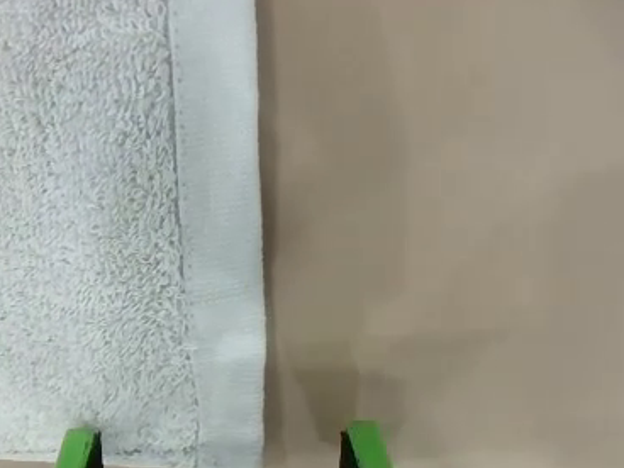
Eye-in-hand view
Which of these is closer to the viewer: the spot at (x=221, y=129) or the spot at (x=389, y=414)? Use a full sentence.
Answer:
Between the spot at (x=221, y=129) and the spot at (x=389, y=414), the one that comes first in depth is the spot at (x=221, y=129).
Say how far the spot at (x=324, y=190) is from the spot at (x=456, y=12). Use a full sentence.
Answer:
The spot at (x=456, y=12) lies at a distance from the spot at (x=324, y=190) of about 49 mm.
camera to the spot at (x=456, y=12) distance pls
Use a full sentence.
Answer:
Along the camera's viewing axis, the spot at (x=456, y=12) is 126 mm out.
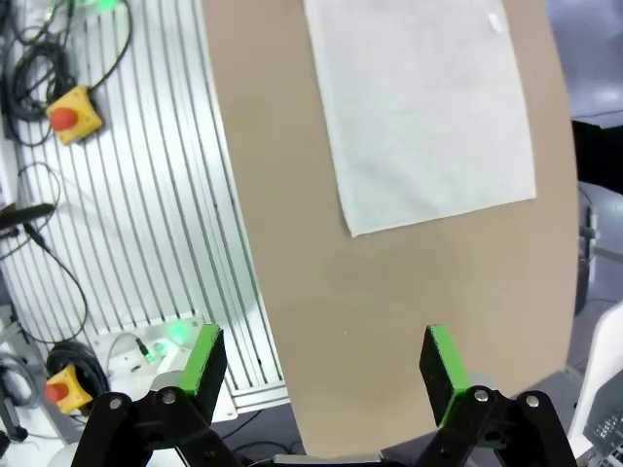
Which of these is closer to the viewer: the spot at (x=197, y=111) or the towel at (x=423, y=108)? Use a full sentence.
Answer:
Between the spot at (x=197, y=111) and the towel at (x=423, y=108), the one that comes first in depth is the towel at (x=423, y=108).
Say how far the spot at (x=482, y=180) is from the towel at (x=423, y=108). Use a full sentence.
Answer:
The towel at (x=423, y=108) lies at a distance from the spot at (x=482, y=180) of about 142 mm.
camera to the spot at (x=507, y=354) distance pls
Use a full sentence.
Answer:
Along the camera's viewing axis, the spot at (x=507, y=354) is 570 mm out.
